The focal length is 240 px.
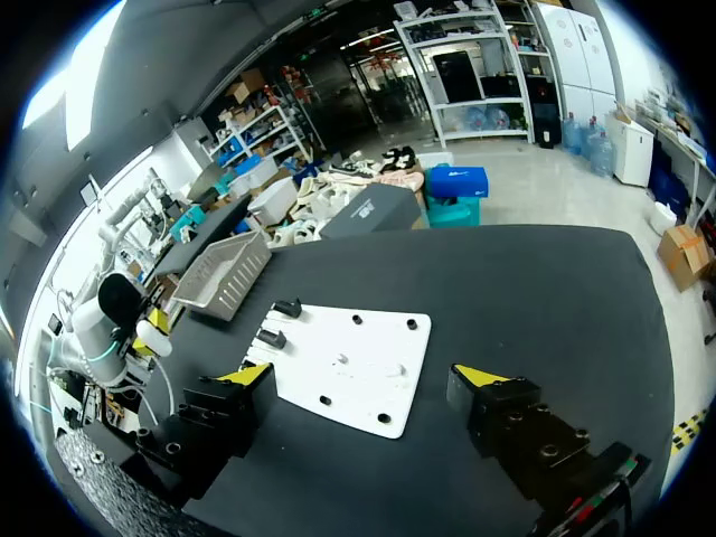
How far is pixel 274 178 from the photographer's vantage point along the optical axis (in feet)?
8.23

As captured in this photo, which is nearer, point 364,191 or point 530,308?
point 530,308

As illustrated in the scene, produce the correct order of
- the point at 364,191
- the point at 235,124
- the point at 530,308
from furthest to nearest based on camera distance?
1. the point at 235,124
2. the point at 364,191
3. the point at 530,308

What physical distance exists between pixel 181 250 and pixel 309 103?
2.98 meters

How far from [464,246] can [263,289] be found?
42.8 cm

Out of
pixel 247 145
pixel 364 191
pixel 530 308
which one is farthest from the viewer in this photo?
pixel 247 145

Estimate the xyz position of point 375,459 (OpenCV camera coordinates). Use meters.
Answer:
(0.013, 0.195, 0.204)

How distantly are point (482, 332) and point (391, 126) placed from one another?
429.6cm

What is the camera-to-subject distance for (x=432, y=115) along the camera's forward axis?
255.2 centimetres

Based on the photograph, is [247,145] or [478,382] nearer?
[478,382]

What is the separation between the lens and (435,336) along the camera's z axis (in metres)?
0.28

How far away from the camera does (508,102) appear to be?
5.644 feet

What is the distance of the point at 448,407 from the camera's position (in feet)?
0.70

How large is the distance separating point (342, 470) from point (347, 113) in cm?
488.9

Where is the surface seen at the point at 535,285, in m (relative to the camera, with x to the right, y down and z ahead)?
(0.231, 0.007, 0.256)

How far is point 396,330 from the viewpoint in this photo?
0.30 m

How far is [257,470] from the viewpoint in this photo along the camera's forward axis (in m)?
0.23

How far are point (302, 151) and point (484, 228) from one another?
3526 millimetres

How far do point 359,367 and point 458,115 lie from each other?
3.15 metres

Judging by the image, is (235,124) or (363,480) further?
(235,124)

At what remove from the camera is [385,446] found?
210 millimetres

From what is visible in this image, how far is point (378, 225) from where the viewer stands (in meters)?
0.74

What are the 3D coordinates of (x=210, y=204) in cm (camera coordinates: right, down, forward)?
(-239.1, -120.9, 301.6)
